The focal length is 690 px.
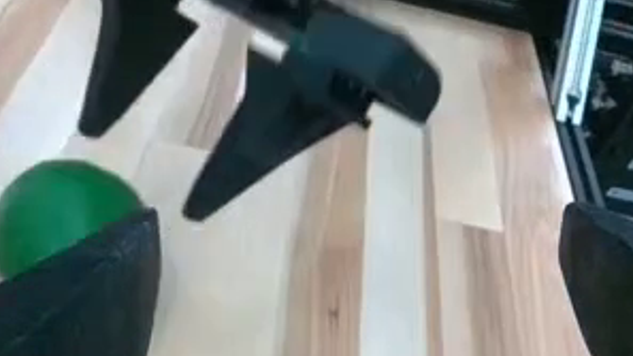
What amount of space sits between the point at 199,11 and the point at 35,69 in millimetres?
132

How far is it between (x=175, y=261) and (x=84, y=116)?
9.4 cm

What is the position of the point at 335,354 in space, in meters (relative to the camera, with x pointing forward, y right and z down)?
(0.345, 0.009, 0.085)

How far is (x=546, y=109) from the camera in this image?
52.1 cm

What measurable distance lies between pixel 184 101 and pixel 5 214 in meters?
0.17

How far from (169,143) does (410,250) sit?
0.15 m

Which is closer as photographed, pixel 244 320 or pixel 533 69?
pixel 244 320

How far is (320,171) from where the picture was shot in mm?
424

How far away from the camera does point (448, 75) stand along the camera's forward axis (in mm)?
521

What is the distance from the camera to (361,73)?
216 millimetres

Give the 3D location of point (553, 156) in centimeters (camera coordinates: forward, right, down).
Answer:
(48.6, 16.4, -1.6)

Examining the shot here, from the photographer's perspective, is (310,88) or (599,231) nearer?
(599,231)

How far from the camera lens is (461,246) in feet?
1.35

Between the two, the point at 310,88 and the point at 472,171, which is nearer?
the point at 310,88

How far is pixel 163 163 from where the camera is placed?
15.70 inches

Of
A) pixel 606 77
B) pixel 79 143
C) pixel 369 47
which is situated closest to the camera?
pixel 369 47

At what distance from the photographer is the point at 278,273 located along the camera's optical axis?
368mm

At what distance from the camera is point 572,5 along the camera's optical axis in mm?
524

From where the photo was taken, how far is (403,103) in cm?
23.6

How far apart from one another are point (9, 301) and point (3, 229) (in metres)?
0.24

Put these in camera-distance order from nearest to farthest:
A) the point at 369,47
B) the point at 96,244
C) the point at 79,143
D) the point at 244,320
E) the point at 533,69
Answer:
the point at 96,244, the point at 369,47, the point at 244,320, the point at 79,143, the point at 533,69

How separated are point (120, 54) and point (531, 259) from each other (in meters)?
0.26

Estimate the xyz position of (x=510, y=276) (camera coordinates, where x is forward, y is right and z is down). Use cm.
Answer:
(40.4, 11.0, 5.5)
